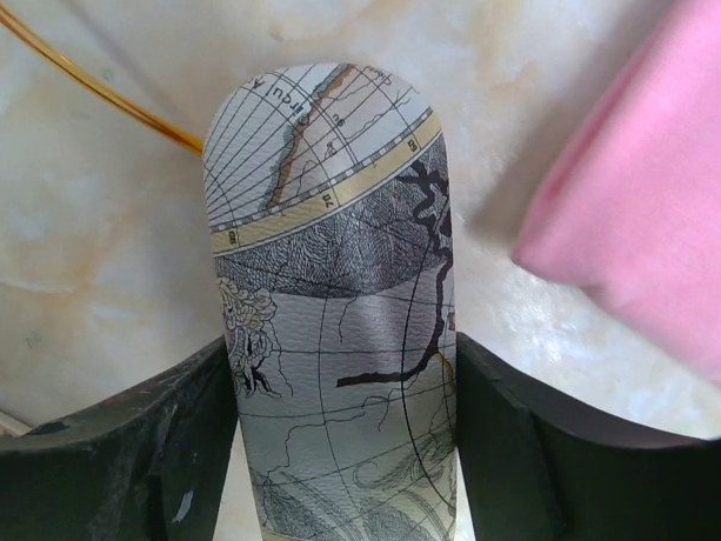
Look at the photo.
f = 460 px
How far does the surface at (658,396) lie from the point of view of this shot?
about 6.2 in
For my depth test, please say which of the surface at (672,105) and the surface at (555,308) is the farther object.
the surface at (555,308)
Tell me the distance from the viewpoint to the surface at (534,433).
about 3.0 in
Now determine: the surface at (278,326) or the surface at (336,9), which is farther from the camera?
the surface at (336,9)
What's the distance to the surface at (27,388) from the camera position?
about 6.1 in
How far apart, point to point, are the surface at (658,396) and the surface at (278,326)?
about 5.4 in
